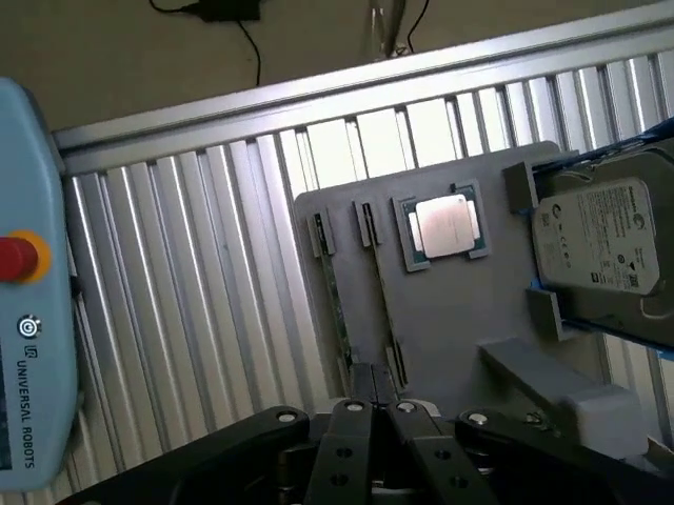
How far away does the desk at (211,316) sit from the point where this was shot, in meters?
Around 0.331 m
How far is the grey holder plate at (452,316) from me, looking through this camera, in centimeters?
Around 32.0 cm
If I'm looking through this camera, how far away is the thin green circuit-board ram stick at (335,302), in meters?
Around 0.317 m
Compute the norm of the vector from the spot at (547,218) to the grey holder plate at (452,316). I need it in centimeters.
Around 9.8 cm
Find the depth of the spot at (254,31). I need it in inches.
Around 45.2 in
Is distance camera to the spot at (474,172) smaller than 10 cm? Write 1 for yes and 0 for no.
0
